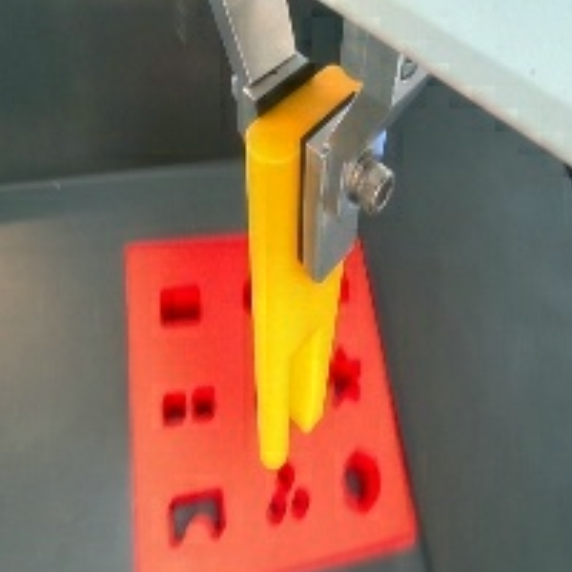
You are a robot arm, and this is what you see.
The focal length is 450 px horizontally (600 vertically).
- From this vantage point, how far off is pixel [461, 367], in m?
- Looks like 0.425 m.
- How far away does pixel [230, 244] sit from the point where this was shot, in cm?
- Close to 43.0 cm.
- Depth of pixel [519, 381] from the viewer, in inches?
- About 15.5 in.
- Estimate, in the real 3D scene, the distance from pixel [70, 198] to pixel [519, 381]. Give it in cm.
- About 45.7 cm.
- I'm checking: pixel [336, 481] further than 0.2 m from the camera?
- yes
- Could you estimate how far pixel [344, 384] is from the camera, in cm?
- About 43.3 cm.
